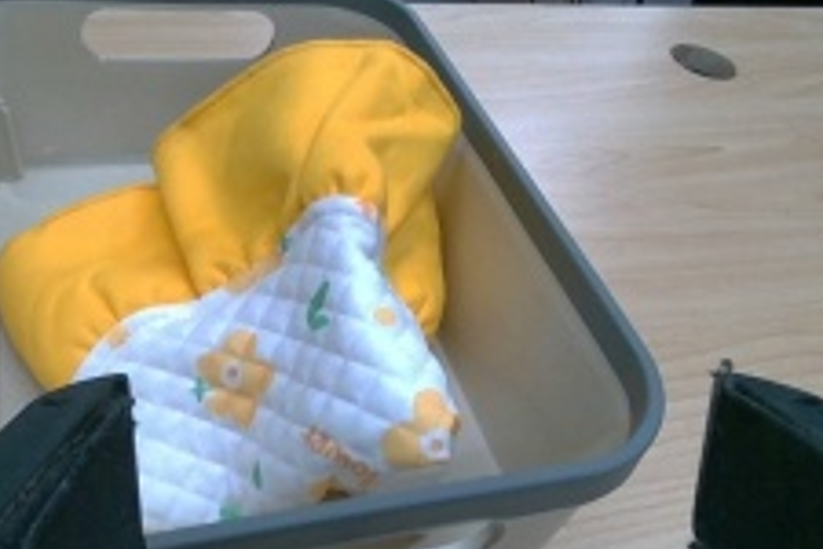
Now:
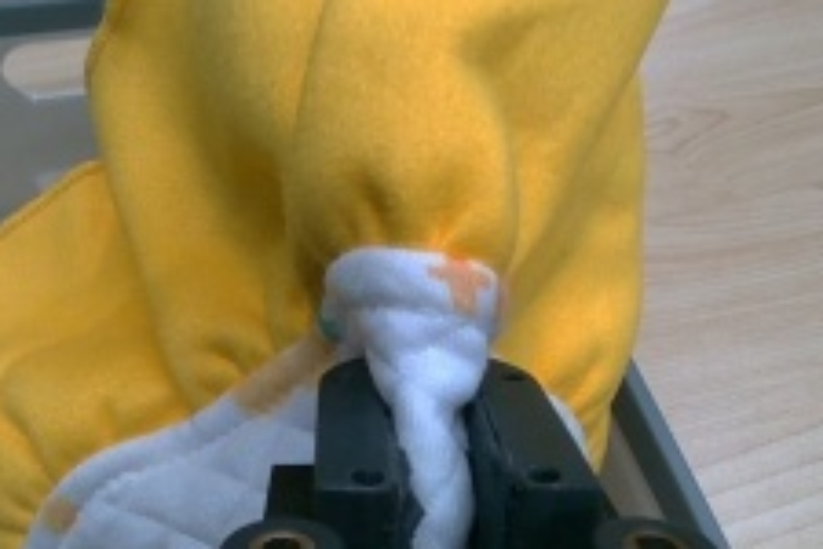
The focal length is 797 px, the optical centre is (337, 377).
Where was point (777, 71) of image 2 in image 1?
[665, 132]
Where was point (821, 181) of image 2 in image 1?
[700, 202]
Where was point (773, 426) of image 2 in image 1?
[665, 351]
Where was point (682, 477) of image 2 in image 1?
[582, 265]
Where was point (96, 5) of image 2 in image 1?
out of view
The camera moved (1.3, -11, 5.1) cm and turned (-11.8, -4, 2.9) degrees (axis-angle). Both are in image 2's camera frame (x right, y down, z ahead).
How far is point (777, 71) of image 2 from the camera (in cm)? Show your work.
In image 1: (665, 132)
Lens distortion: small
With the camera's turn undone = (665, 132) rotated by (11.8, 4, -2.9) degrees = (749, -96)
Shift in y = -96 - 71 = -167 px
Pixels from centre = -96 - 377 = -473 px
Depth = (focal length * move down - pixels from centre * move ahead) / shift = (797 * (-11) - (-473) * 5.1) / (-167) = (-8767 - (-2412.3)) / (-167) = -6354.7 / (-167) = 38.1 cm
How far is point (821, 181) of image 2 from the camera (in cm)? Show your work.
In image 1: (700, 202)
Lens distortion: small
With the camera's turn undone = (700, 202) rotated by (11.8, 4, -2.9) degrees = (785, -14)
Shift in y = -14 - 181 = -195 px
Pixels from centre = -14 - 377 = -391 px
Depth = (focal length * move down - pixels from centre * move ahead) / shift = (797 * (-11) - (-391) * 5.1) / (-195) = (-8767 - (-1994.1)) / (-195) = -6772.9 / (-195) = 34.7 cm
